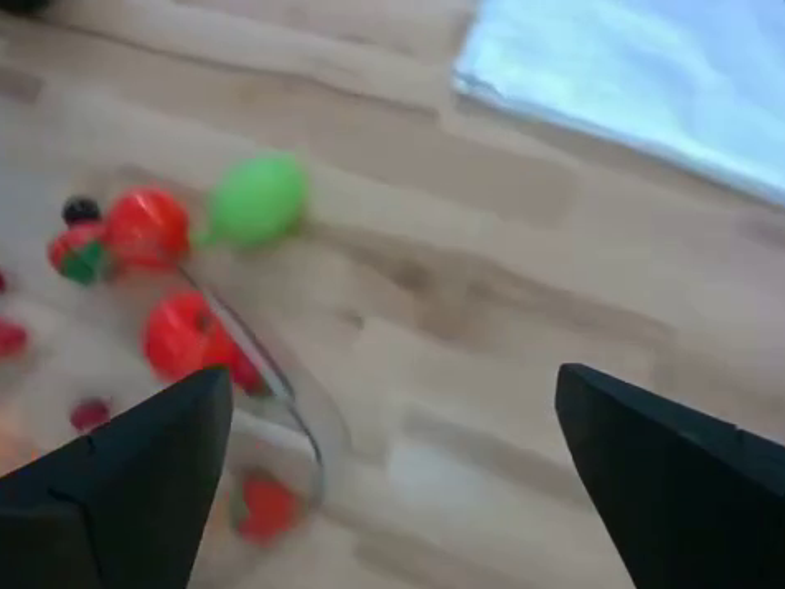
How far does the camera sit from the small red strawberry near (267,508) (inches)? The distance from the camera to the small red strawberry near (267,508) is 13.8 inches.
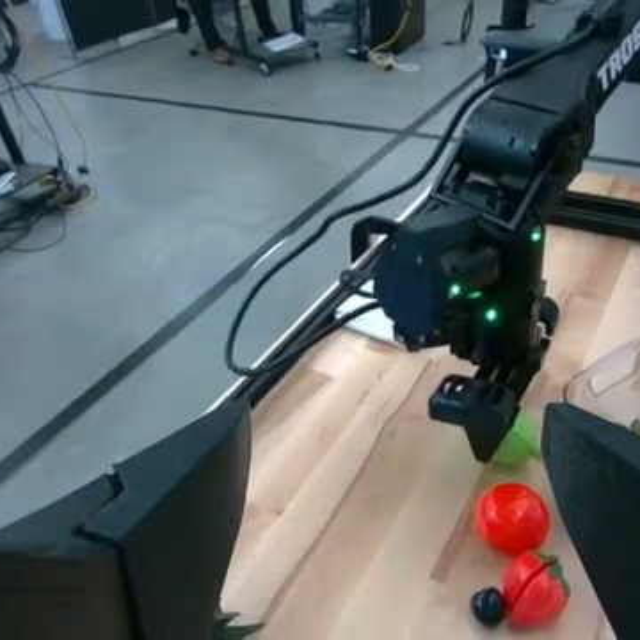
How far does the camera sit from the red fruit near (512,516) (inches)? The distance from the camera to the red fruit near (512,516) is 15.8 inches.
